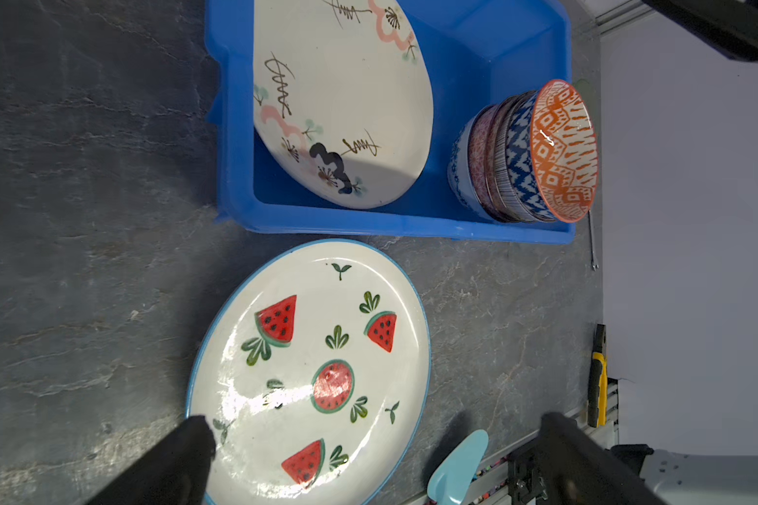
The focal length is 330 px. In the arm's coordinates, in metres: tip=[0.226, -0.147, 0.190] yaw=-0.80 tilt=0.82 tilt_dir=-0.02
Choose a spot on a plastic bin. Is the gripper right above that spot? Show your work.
Plastic bin: pixel (400, 223)
Going straight down, the gripper lands at: (222, 346)
Offset right in the image ≈ 0.088 m
Offset up in the image ≈ 0.073 m
Image right, in the arm's axes = (cos(yaw), sin(yaw)) = (cos(-0.80), sin(-0.80)) = (0.697, -0.717)
Image up, in the arm's axes = (-sin(yaw), cos(yaw)) = (0.717, 0.697)
Move = offset right × image right + offset up × image up = 0.088 × (0.697, -0.717) + 0.073 × (0.717, 0.697) = (0.114, -0.012) m
Target = tip + move = (0.226, -0.147) + (0.114, -0.012) = (0.340, -0.159) m
Distance to move = √(0.114² + (-0.012)²) = 0.115 m
Lined up (within 0.02 m)? 0.115 ≥ 0.02, so no
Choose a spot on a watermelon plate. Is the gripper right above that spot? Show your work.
Watermelon plate: pixel (308, 385)
Going straight down, the gripper lands at: (222, 346)
Offset right in the image ≈ 0.067 m
Offset up in the image ≈ -0.037 m
Image right, in the arm's axes = (cos(yaw), sin(yaw)) = (cos(-0.80), sin(-0.80)) = (0.697, -0.717)
Image up, in the arm's axes = (-sin(yaw), cos(yaw)) = (0.717, 0.697)
Move = offset right × image right + offset up × image up = 0.067 × (0.697, -0.717) + (-0.037) × (0.717, 0.697) = (0.020, -0.074) m
Target = tip + move = (0.226, -0.147) + (0.020, -0.074) = (0.246, -0.221) m
Distance to move = √(0.020² + (-0.074)²) = 0.077 m
Lined up (within 0.02 m)? 0.077 ≥ 0.02, so no
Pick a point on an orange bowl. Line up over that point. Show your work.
Orange bowl: pixel (564, 146)
Going straight down, the gripper lands at: (222, 346)
Offset right in the image ≈ 0.302 m
Offset up in the image ≈ 0.164 m
Image right, in the arm's axes = (cos(yaw), sin(yaw)) = (cos(-0.80), sin(-0.80)) = (0.697, -0.717)
Image up, in the arm's axes = (-sin(yaw), cos(yaw)) = (0.717, 0.697)
Move = offset right × image right + offset up × image up = 0.302 × (0.697, -0.717) + 0.164 × (0.717, 0.697) = (0.328, -0.102) m
Target = tip + move = (0.226, -0.147) + (0.328, -0.102) = (0.554, -0.249) m
Distance to move = √(0.328² + (-0.102)²) = 0.343 m
Lined up before moving (within 0.02 m)? 0.343 ≥ 0.02, so no
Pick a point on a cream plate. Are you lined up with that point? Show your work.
Cream plate: pixel (341, 87)
Going straight down, the gripper lands at: (222, 346)
Offset right in the image ≈ 0.091 m
Offset up in the image ≈ 0.194 m
Image right, in the arm's axes = (cos(yaw), sin(yaw)) = (cos(-0.80), sin(-0.80)) = (0.697, -0.717)
Image up, in the arm's axes = (-sin(yaw), cos(yaw)) = (0.717, 0.697)
Move = offset right × image right + offset up × image up = 0.091 × (0.697, -0.717) + 0.194 × (0.717, 0.697) = (0.203, 0.070) m
Target = tip + move = (0.226, -0.147) + (0.203, 0.070) = (0.429, -0.077) m
Distance to move = √(0.203² + 0.070²) = 0.215 m
Lined up (within 0.02 m)? 0.215 ≥ 0.02, so no
